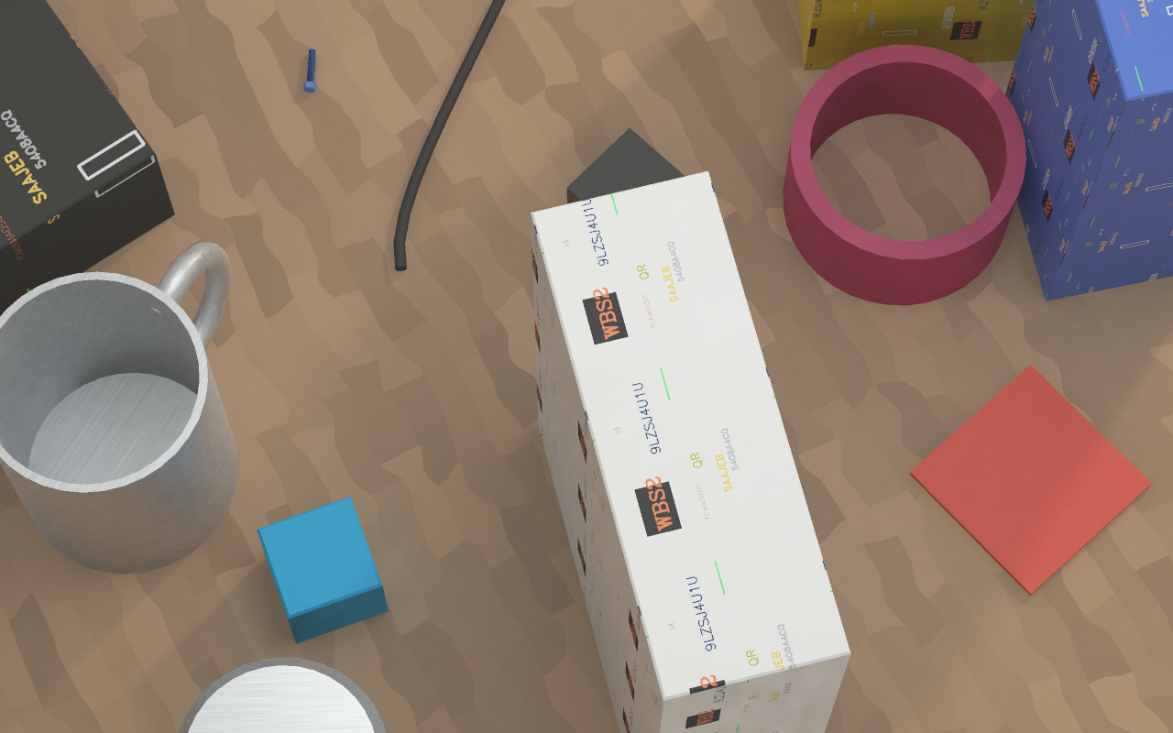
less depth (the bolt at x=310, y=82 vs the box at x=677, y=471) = box
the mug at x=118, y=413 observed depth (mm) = 1168
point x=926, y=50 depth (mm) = 1174
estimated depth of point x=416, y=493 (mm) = 1161
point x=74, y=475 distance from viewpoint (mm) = 1159
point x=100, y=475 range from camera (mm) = 1159
